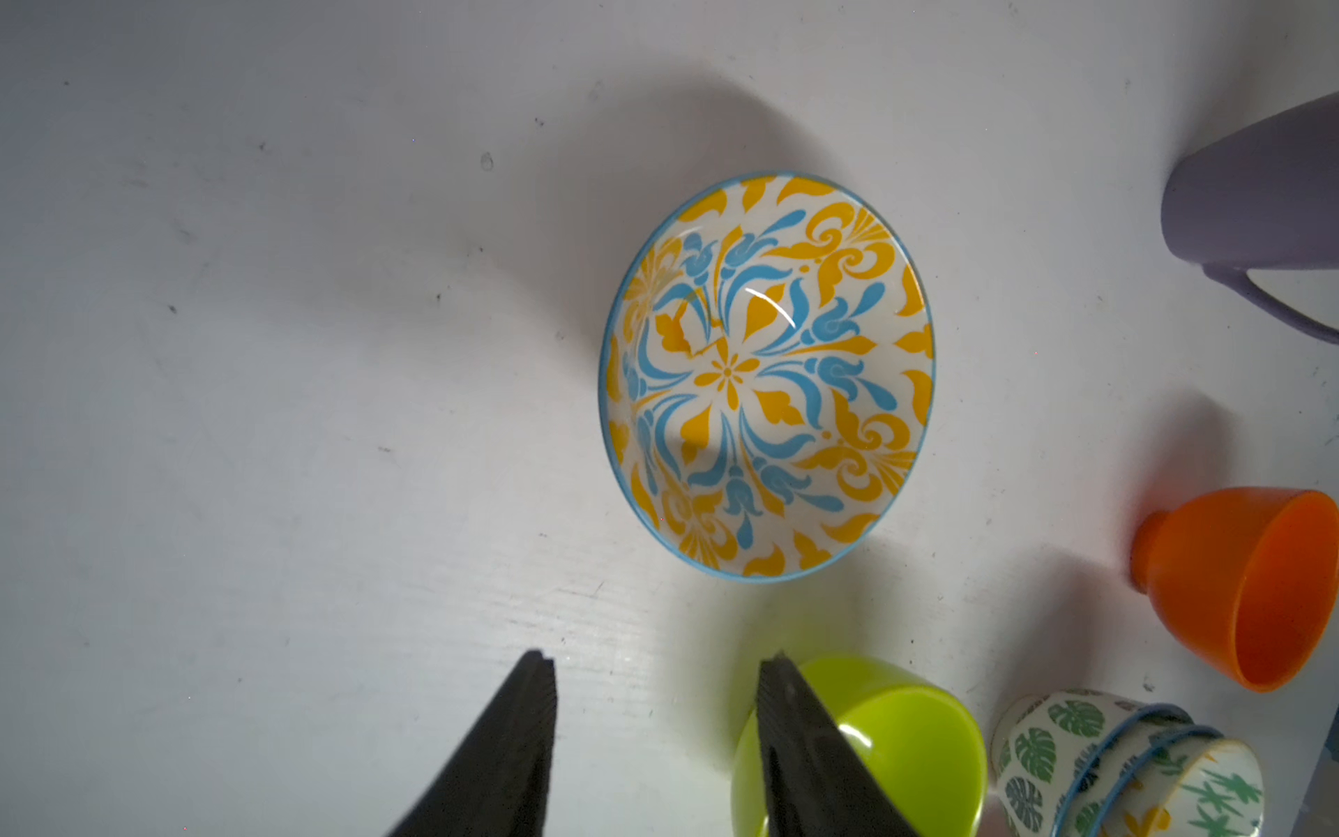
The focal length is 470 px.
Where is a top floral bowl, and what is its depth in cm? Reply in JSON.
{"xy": [769, 350], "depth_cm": 20.1}
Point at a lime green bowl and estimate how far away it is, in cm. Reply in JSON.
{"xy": [913, 734], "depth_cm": 21.2}
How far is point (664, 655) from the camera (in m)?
0.21
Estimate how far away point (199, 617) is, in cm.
15.3
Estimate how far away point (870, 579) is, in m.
0.24
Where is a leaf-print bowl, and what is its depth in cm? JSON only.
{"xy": [1197, 792], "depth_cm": 20.4}
